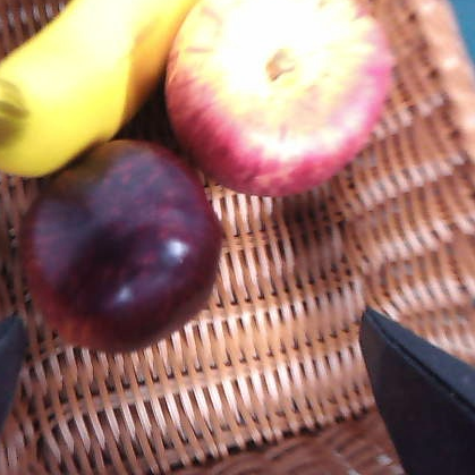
**Question:** If the banana at pixel (78, 60) tows the red-yellow apple at pixel (277, 71) behind it, which way is the pair heading in the image, left or right?
**Answer:** Left.

**Question:** Which way, right or left in the camera view, would the plum at pixel (120, 243) need to slide to close the horizontal gap with the red-yellow apple at pixel (277, 71)?
**Answer:** Right.

